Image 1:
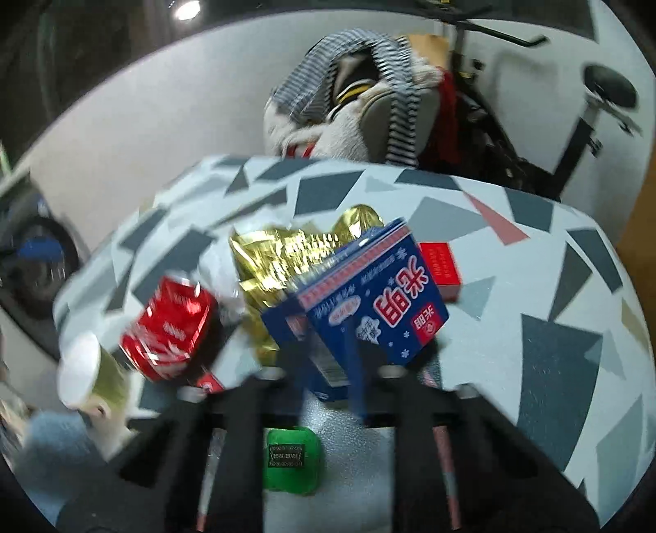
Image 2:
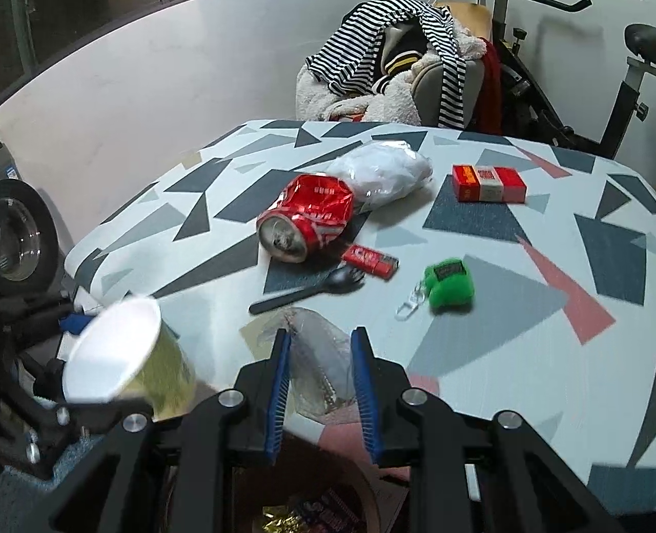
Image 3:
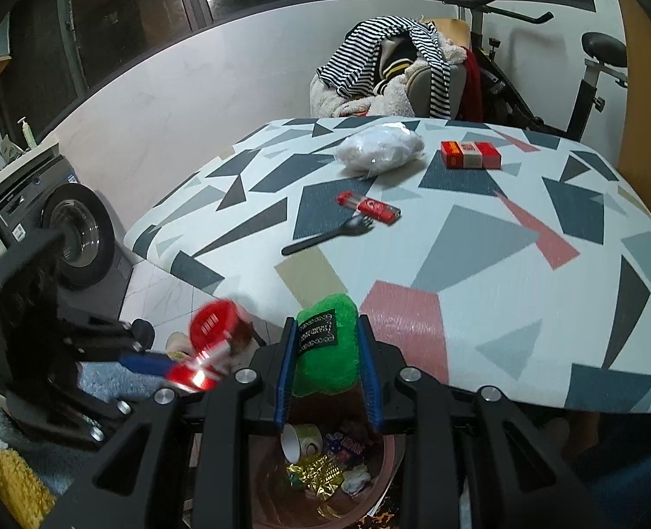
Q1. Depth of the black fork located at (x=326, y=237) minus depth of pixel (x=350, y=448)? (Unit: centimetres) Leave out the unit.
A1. -12.9

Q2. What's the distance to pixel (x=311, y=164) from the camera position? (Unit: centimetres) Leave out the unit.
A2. 44.4

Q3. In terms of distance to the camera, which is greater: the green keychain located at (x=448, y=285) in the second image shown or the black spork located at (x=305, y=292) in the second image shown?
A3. black spork

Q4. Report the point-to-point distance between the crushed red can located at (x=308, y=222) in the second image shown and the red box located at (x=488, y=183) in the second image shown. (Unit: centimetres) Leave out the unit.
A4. 21.9

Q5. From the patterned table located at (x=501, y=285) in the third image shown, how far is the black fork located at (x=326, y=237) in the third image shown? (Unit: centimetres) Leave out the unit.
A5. 18.0

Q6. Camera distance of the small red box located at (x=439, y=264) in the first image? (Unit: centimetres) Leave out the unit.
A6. 20.7

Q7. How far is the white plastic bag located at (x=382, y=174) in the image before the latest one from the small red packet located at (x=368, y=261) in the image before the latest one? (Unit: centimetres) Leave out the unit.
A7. 9.8

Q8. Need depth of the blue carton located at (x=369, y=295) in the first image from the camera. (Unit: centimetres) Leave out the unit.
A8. 13.3

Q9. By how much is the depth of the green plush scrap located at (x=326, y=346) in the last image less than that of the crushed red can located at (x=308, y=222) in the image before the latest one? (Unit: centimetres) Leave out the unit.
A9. 15.9

